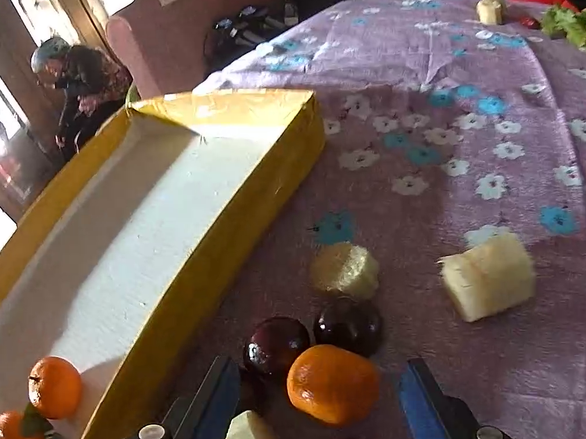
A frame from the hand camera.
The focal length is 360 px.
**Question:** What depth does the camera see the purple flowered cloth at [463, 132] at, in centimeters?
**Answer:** 21.9 cm or so.

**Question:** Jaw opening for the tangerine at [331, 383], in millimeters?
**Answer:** Somewhere near 32 mm.

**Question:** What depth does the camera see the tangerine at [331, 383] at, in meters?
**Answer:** Close to 0.117 m.

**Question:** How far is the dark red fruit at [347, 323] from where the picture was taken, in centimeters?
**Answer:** Depth: 13.9 cm.

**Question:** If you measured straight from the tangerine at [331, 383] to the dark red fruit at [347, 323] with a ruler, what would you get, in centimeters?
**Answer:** They're about 2.9 cm apart.

